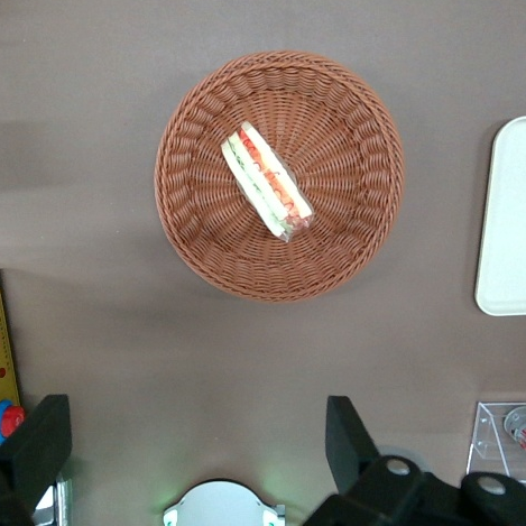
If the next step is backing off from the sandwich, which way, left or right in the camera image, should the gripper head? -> Left.
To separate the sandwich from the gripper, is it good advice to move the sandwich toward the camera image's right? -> Yes.
